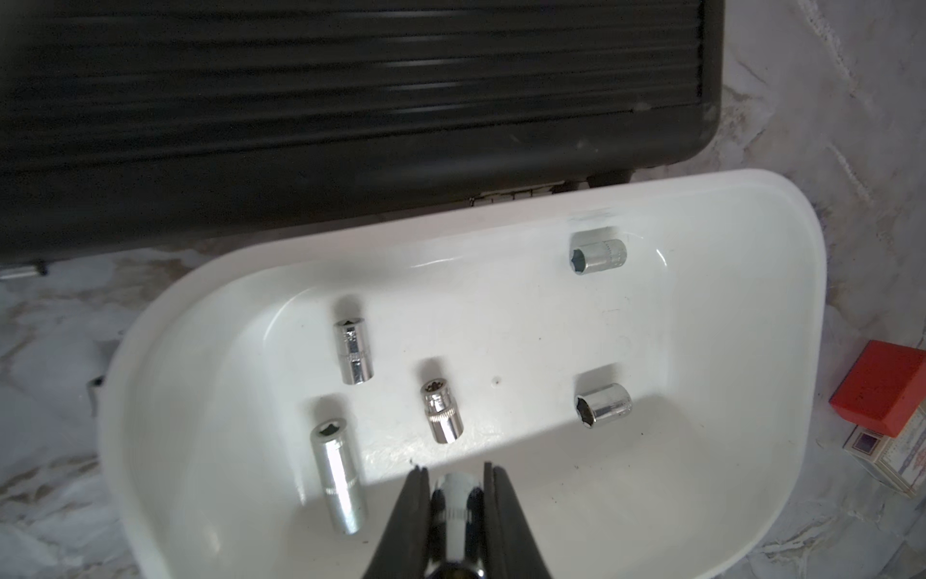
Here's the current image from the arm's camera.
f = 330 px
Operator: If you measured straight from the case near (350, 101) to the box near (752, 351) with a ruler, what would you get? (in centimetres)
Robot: 19.2 cm.
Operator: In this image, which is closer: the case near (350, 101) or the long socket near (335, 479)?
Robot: The case.
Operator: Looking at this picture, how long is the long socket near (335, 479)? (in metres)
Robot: 0.050 m.
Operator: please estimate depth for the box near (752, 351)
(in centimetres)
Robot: 15.2 cm.
